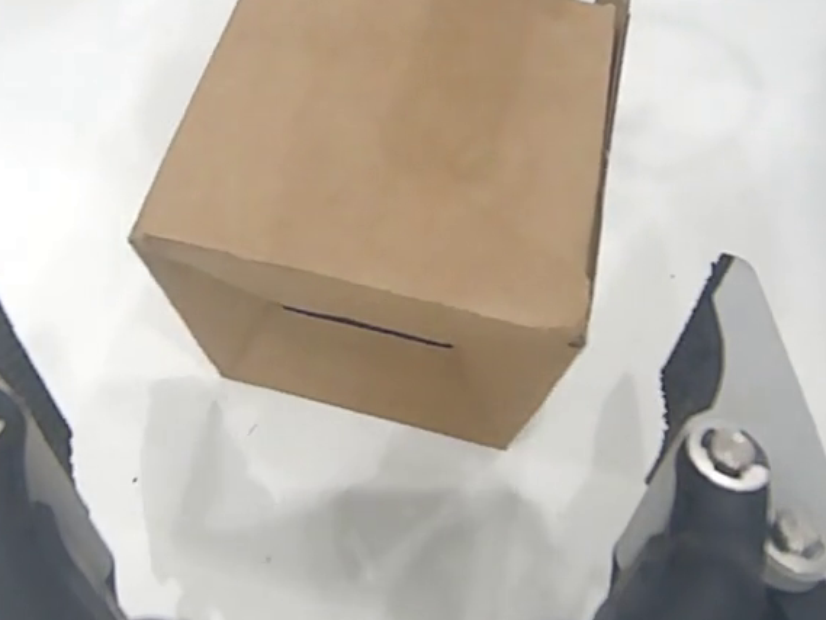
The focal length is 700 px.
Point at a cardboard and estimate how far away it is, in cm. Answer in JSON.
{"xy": [370, 217], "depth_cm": 12.5}
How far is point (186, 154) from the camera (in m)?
0.13
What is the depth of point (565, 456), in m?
0.18
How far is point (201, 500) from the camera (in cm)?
17.8
